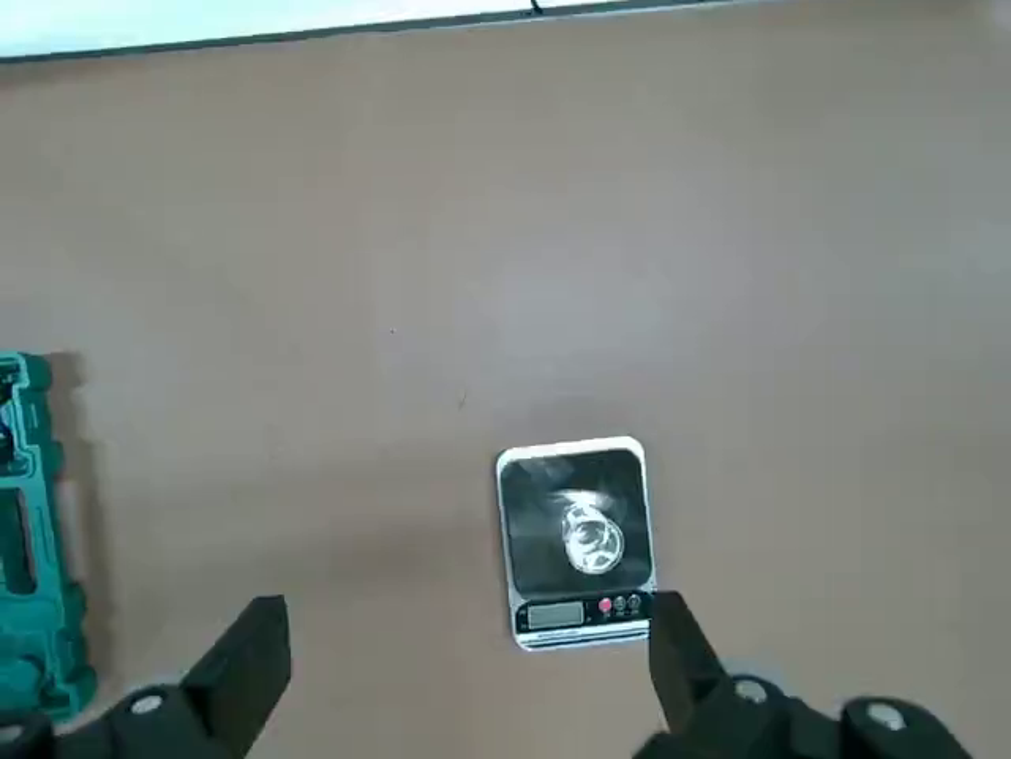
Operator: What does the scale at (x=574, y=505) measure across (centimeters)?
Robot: Roughly 14.2 cm
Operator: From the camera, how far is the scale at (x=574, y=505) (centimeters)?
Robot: Roughly 59.1 cm
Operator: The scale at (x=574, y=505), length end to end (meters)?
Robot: Roughly 0.201 m
